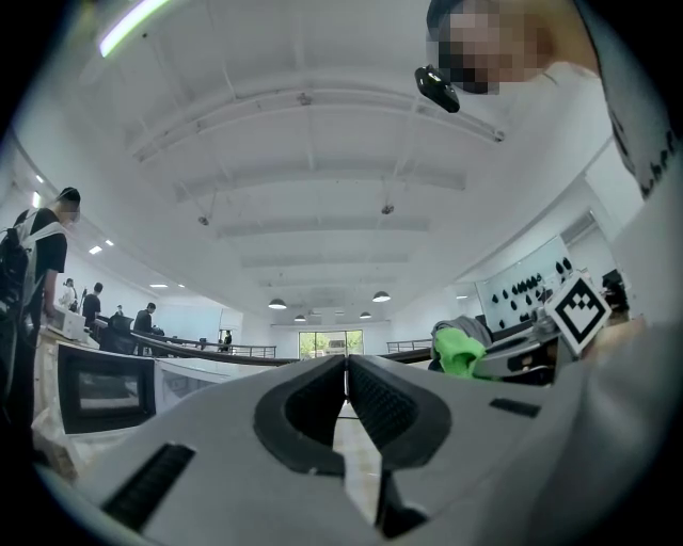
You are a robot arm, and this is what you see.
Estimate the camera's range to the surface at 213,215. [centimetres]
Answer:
roughly 286.1 centimetres
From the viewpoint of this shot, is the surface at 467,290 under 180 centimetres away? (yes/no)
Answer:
no
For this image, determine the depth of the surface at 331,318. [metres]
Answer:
roughly 6.676 metres
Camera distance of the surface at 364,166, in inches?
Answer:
roughly 89.6 inches
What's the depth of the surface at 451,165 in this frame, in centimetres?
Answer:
roughly 211.0 centimetres
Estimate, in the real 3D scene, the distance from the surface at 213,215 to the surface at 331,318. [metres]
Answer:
roughly 5.510 metres
